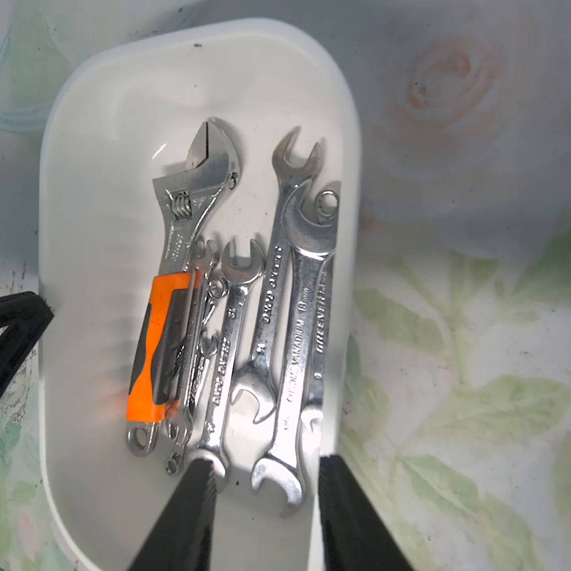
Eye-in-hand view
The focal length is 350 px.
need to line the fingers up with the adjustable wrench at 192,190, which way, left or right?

left

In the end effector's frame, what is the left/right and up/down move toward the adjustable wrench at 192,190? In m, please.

0.039 m left; 0.032 m up

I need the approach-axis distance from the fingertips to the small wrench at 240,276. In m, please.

0.115 m

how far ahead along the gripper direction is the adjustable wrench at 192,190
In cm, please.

14.7 cm

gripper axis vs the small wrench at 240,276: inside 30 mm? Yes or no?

yes

